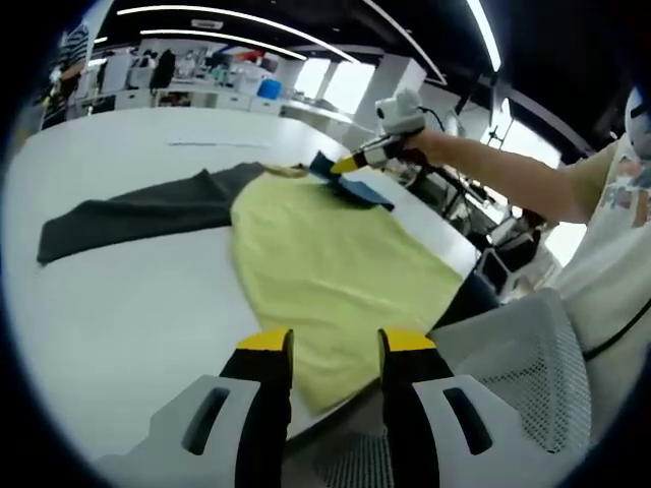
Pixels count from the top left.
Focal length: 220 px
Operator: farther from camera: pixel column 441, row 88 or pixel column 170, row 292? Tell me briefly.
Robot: My answer is pixel column 441, row 88.
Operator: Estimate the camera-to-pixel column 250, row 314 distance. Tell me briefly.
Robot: Looks like 17.3 centimeters.
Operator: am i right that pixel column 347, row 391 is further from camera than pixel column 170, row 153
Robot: No.
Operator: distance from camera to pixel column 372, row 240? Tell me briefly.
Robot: About 35.3 centimeters.
